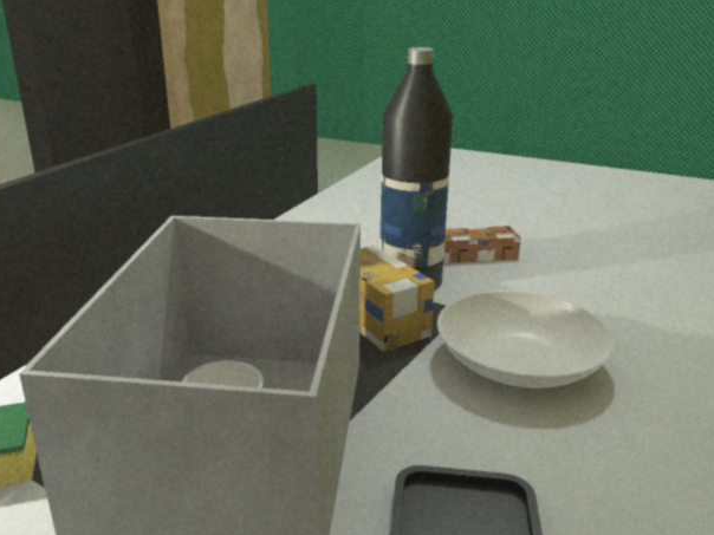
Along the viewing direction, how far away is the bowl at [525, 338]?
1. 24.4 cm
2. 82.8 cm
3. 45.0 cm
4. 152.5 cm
2
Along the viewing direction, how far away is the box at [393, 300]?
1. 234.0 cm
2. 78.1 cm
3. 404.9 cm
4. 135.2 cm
2
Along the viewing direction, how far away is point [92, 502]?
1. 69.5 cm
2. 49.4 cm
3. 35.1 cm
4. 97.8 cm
2
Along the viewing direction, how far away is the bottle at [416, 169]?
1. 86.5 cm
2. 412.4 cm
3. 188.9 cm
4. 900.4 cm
1
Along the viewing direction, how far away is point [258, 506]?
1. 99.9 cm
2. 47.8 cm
2
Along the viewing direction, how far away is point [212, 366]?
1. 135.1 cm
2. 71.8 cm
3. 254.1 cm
2
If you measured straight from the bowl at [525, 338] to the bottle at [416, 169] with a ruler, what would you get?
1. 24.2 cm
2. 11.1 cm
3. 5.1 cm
1
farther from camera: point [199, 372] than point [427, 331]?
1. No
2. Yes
1
